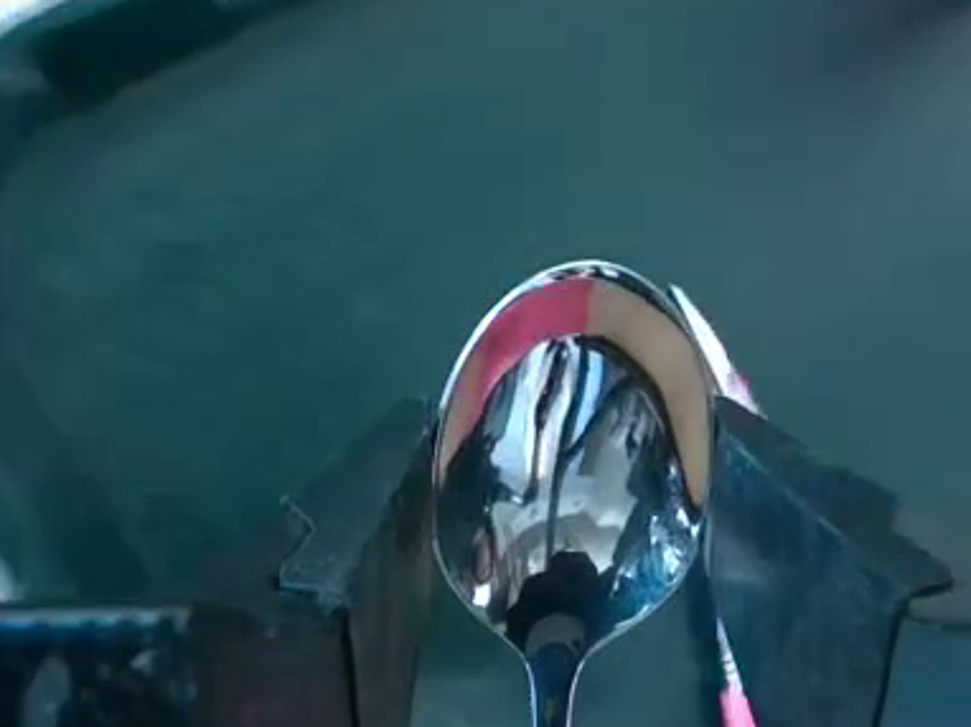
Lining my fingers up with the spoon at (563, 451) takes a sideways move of 0.2 centimeters left.
